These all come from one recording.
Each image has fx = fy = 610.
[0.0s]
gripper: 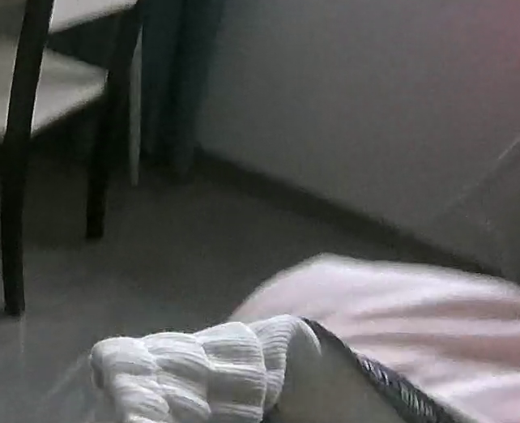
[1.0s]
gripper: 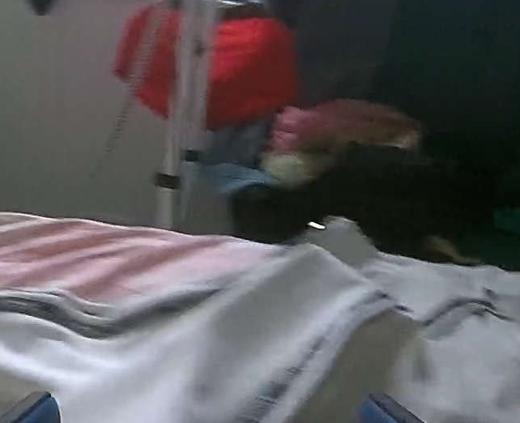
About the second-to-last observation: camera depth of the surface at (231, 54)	1.62 metres
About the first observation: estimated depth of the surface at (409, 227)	1.61 metres
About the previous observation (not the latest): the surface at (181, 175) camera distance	1.71 metres
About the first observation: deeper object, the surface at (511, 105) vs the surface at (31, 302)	the surface at (511, 105)
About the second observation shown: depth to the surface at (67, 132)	1.69 metres
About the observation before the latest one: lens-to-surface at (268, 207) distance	1.68 metres
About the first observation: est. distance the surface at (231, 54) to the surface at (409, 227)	0.68 metres
